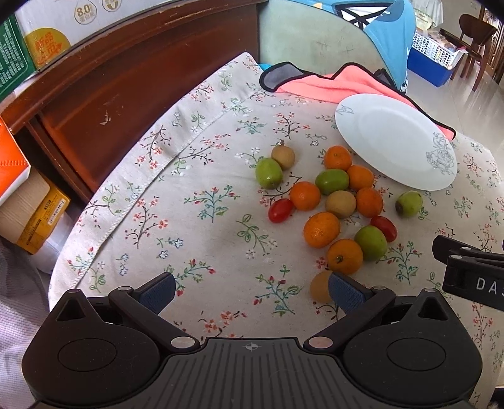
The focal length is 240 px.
[request] How wide does the hand have to open to take the orange @ (321, 229)? (Unit: inches)
[reply] 1.4
[request] When you look at this photo, can you tell me which of the two, the white plate or the orange @ (321, 229), is positioned farther away from the camera that took it?
[reply] white plate
[request] Where along the depth axis is the yellowish fruit @ (340, 203), counting from the camera? (Unit: inches)
[reply] 8.4
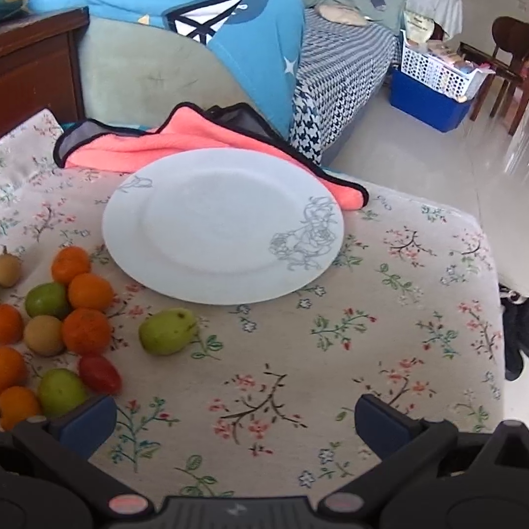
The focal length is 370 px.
[request] When you look at this photo, can you tell me which of the two, the green fruit @ (167, 331) or the pink cloth, is positioned farther away from the camera that took it?
[reply] pink cloth
[request] Where along the depth axis is the white plate, counting from the camera? (Unit: inches)
[reply] 12.0
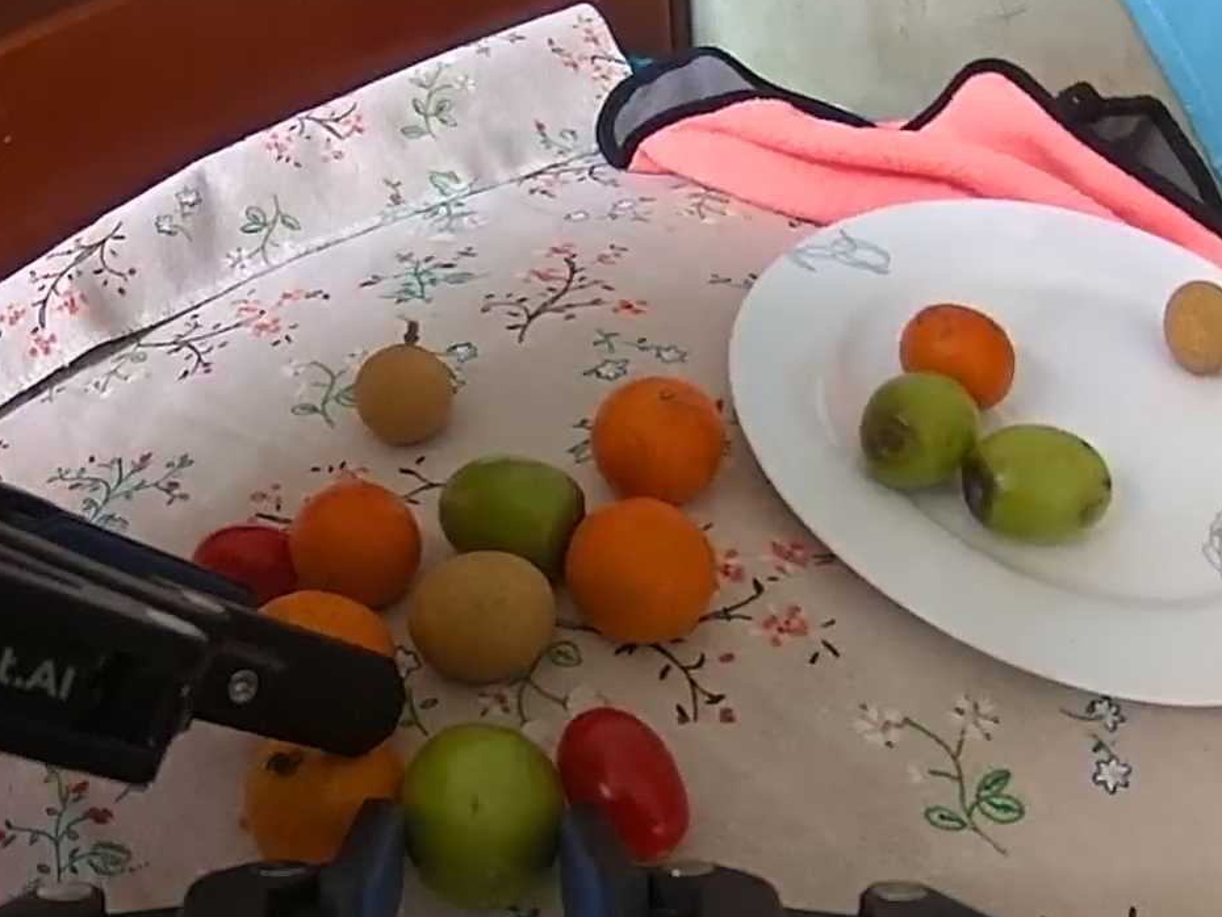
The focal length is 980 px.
[request] When you look at this photo, can you tell me which of the two, the green fruit @ (477, 792) or the red tomato @ (616, 763), is positioned farther away from the camera that took it?
[reply] red tomato
[request] Where along the depth axis is the orange @ (637, 568), counting from the camera? (Unit: inches)
[reply] 7.8
